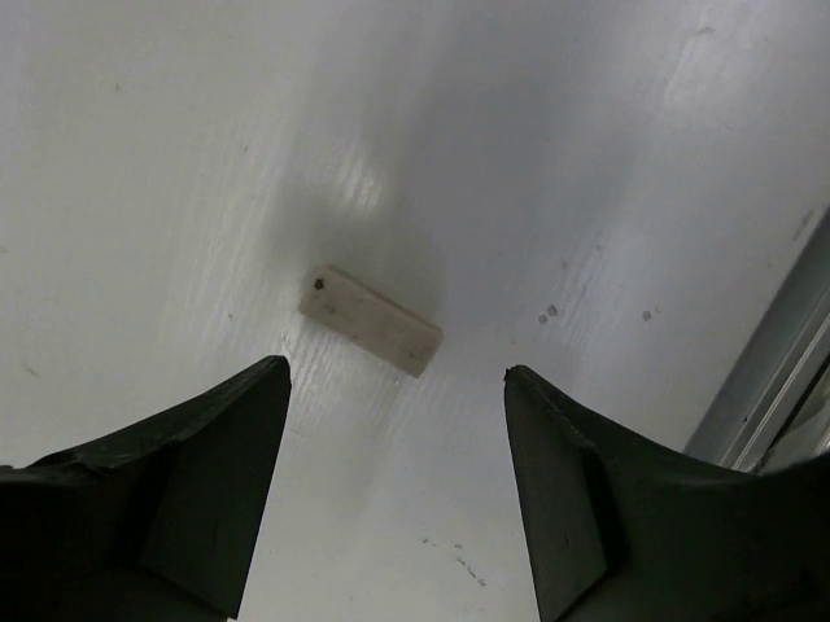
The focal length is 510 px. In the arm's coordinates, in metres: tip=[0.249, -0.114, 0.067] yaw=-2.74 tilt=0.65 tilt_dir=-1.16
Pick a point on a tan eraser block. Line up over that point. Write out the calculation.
Tan eraser block: at (339, 301)
Going straight down, the gripper lands at: (400, 331)
Error right in the image ≈ -0.023 m
Error up in the image ≈ 0.012 m
Image right, in the arm's axes = (cos(yaw), sin(yaw)) = (cos(-2.74), sin(-2.74)) = (-0.920, -0.391)
Image up, in the arm's axes = (-sin(yaw), cos(yaw)) = (0.391, -0.920)
Move = error right * image right + error up * image up = -0.023 * (-0.920, -0.391) + 0.012 * (0.391, -0.920) = (0.026, -0.002) m
Target = tip + move = (0.249, -0.114) + (0.026, -0.002) = (0.275, -0.116) m
Length of the move = sqrt(0.026^2 + (-0.002)^2) = 0.026 m
Lined up to begin with (within 0.02 m)? 0.026 >= 0.02, so no
